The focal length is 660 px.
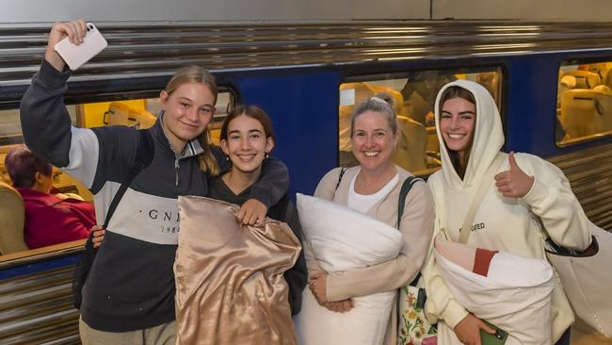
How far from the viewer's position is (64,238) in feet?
9.16

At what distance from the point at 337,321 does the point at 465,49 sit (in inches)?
86.6

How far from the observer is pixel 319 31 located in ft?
10.4

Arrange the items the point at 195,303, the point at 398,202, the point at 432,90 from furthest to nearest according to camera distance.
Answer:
the point at 432,90
the point at 398,202
the point at 195,303

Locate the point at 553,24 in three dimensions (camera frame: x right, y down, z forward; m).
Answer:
(1.66, -0.99, 4.41)

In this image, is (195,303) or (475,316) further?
(475,316)

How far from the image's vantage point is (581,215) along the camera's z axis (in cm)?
239

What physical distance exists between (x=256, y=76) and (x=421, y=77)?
1250 mm

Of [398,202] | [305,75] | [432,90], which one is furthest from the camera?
[432,90]

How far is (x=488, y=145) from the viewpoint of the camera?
240cm

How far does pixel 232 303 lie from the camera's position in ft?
6.42

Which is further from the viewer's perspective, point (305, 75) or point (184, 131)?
point (305, 75)

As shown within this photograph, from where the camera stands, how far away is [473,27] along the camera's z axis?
12.8 feet

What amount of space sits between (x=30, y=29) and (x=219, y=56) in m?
0.78

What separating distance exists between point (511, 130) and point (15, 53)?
3139 mm

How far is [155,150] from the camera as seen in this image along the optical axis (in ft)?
6.79

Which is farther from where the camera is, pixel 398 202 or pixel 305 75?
pixel 305 75

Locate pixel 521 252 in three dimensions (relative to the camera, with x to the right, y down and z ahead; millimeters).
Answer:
(775, 287, 2369)

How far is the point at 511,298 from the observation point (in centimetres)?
219

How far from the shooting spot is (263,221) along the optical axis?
6.64ft

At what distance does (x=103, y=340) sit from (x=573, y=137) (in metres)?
4.36

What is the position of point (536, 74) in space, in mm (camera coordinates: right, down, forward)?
(1549, -656, 4426)

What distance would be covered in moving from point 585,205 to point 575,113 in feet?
2.56
